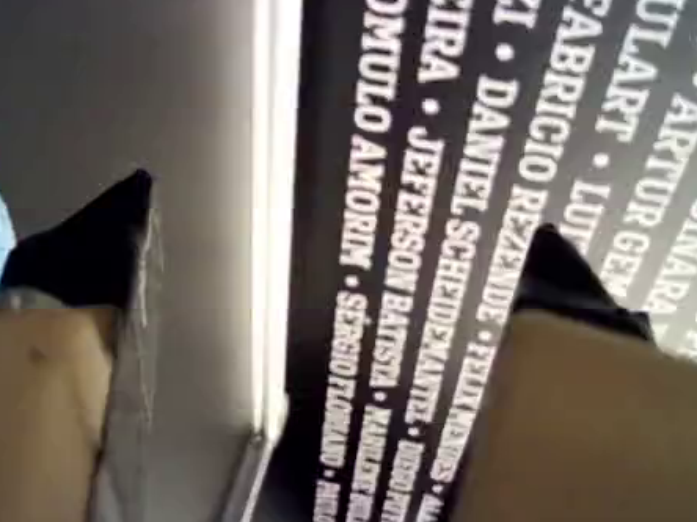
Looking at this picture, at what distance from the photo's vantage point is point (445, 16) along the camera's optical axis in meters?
0.58

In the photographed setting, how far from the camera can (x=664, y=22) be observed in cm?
55.8

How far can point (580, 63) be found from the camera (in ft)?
1.93

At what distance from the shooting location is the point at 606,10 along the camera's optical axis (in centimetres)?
55.9

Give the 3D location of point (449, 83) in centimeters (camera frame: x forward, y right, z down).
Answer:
(61.9, 7.4, -13.0)

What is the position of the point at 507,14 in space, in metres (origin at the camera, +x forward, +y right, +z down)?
(0.572, 0.107, -0.167)

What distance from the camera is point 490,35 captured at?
58.5 centimetres

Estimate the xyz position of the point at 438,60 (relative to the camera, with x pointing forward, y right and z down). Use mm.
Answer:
(605, 64, -145)

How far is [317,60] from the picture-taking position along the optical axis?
623 mm

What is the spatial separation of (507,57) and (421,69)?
0.202 ft

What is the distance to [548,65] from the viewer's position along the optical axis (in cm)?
59.4

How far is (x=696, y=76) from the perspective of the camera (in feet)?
1.91

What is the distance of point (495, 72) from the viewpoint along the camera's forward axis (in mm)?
605
